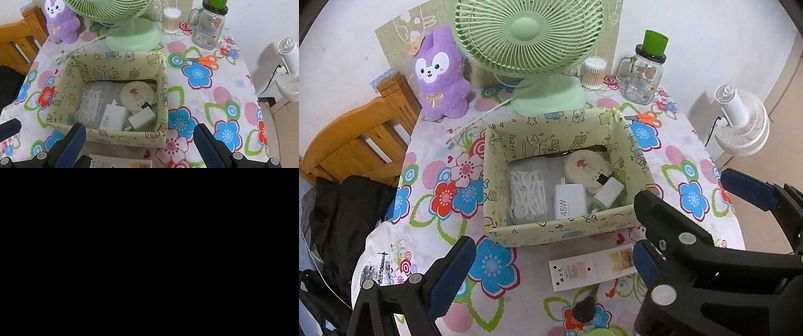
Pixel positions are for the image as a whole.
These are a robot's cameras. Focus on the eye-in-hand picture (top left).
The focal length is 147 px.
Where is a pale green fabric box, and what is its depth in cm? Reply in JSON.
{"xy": [155, 136], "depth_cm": 18.9}
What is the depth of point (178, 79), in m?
0.351
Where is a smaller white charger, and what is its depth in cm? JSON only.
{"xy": [141, 118], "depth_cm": 25.7}
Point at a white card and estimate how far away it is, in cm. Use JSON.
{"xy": [121, 167], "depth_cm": 23.4}
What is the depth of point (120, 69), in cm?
30.2
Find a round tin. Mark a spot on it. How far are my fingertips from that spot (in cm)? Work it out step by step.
Where the fingertips would meet: at (140, 125), depth ≈ 12.9 cm
Round tin: at (137, 94), depth ≈ 31.5 cm
Ahead = object depth − fingertip depth = 31.5 − 12.9 = 18.6 cm
Right of the fingertips ≈ -0.6 cm
Down from the fingertips ≈ -1.6 cm
Distance = √(ahead² + right² + down²) = √(18.6² + (-0.6)² + (-1.6)²) = 18.7 cm
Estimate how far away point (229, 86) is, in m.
0.332
